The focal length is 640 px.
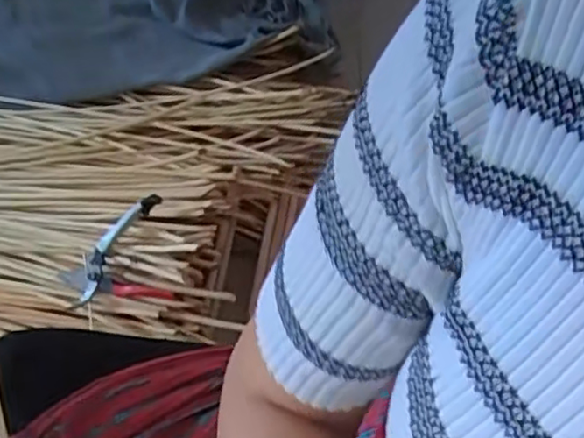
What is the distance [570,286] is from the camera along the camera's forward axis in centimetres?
20.7

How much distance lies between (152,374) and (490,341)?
0.360m

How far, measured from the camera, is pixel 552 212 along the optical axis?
209 millimetres

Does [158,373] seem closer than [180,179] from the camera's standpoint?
Yes

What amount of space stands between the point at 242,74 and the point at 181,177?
24.5 cm

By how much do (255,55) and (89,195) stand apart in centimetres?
37.4

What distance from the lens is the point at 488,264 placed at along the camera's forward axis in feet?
0.758

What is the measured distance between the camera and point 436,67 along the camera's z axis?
0.759ft

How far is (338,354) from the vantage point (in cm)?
30.6

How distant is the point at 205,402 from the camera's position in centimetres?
52.5

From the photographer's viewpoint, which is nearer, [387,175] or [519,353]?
[519,353]

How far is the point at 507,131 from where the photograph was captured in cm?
21.2

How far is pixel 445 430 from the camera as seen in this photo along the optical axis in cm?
25.0

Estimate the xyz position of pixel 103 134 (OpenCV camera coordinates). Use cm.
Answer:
(-30.6, -13.7, 103.8)

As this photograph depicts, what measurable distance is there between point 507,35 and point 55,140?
0.948 m

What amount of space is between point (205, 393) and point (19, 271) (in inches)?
19.12

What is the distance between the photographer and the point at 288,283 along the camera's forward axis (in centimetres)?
32.0

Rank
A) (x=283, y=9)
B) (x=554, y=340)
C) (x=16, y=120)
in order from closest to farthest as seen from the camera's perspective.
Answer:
(x=554, y=340) < (x=16, y=120) < (x=283, y=9)

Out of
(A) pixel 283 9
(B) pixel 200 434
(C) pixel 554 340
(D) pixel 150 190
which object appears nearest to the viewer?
(C) pixel 554 340

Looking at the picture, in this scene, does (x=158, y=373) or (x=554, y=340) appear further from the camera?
(x=158, y=373)

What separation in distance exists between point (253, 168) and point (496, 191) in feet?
2.806

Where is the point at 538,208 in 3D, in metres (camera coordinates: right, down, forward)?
(0.081, -0.004, 0.212)

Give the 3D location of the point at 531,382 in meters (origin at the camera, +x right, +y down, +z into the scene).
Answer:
(0.081, 0.055, 0.220)
